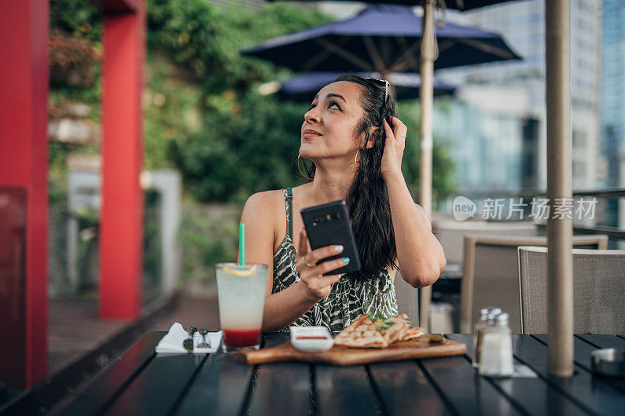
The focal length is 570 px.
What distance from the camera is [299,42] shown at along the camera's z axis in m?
4.25

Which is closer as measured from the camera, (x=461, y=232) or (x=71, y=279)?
(x=461, y=232)

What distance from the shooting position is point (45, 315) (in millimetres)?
2952

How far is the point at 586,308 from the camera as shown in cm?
196

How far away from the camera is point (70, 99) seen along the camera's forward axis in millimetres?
6823

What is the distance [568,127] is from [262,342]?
0.74 meters

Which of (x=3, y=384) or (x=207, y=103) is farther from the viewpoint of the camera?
(x=207, y=103)

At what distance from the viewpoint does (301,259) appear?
124cm

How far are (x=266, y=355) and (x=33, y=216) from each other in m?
2.20

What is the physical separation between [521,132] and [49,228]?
11.0 m

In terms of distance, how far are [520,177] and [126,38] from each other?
36.4 ft

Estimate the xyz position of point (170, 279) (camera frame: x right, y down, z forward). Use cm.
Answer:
(-153, 76, 609)

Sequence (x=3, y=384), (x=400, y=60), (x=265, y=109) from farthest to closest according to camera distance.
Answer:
(x=265, y=109)
(x=400, y=60)
(x=3, y=384)

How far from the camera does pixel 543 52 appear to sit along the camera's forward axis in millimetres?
1010

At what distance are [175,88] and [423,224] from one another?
20.5 ft

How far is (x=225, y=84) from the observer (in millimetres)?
7428

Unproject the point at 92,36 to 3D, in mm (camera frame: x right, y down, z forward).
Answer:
(-2571, -2007, 6640)

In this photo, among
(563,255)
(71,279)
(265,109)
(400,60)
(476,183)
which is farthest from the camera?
(476,183)

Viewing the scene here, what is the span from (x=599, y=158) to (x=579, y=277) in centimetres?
426

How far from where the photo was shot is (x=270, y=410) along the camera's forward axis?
0.83 m

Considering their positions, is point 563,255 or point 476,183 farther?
point 476,183

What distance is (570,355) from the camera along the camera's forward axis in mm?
1008

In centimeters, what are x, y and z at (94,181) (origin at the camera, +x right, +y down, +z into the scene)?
(-228, -28, 596)
